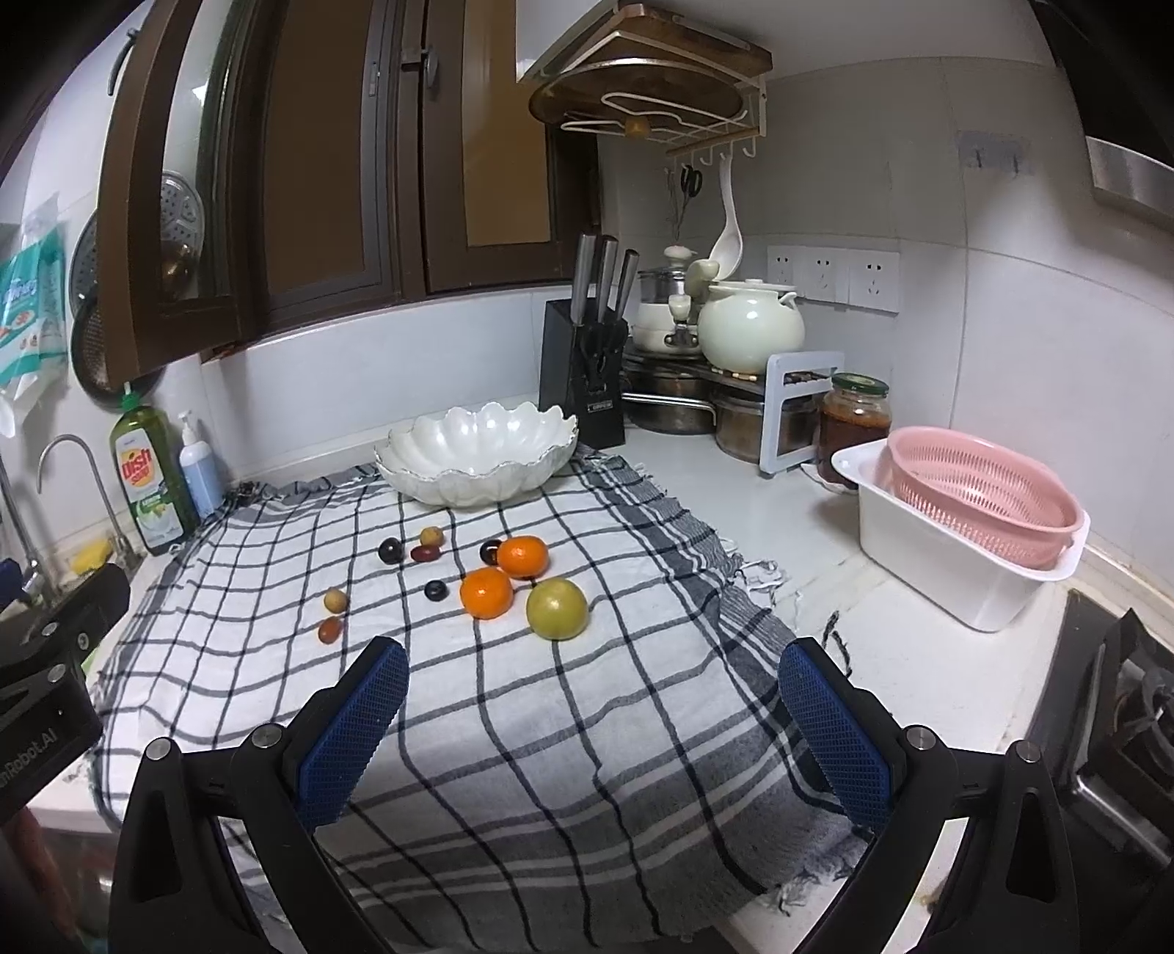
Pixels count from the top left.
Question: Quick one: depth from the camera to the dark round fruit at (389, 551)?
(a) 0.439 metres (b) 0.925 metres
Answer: (a) 0.439 metres

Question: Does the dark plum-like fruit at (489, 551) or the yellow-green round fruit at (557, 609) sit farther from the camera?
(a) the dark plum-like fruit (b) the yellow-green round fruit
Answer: (a) the dark plum-like fruit

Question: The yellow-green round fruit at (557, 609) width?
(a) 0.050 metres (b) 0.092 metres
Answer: (a) 0.050 metres

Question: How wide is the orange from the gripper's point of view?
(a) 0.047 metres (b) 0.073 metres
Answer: (a) 0.047 metres

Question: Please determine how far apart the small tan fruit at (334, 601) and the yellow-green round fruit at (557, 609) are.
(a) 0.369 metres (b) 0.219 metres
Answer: (b) 0.219 metres

